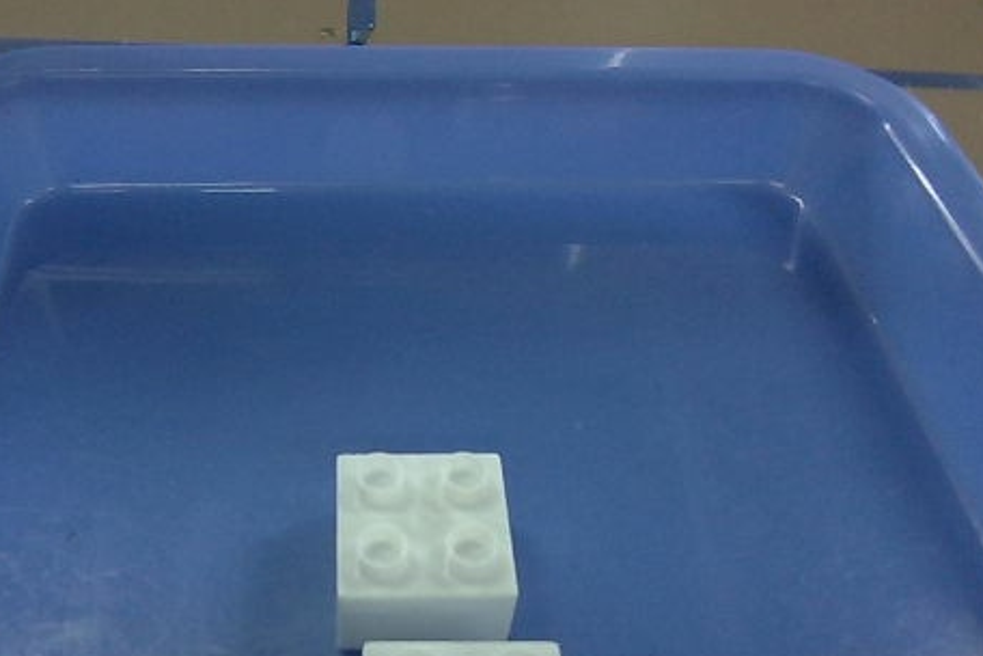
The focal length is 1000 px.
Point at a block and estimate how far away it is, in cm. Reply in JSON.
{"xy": [425, 553], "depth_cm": 18.1}
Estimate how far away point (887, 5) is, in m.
0.37
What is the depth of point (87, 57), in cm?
26.2
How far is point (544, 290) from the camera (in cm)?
25.7
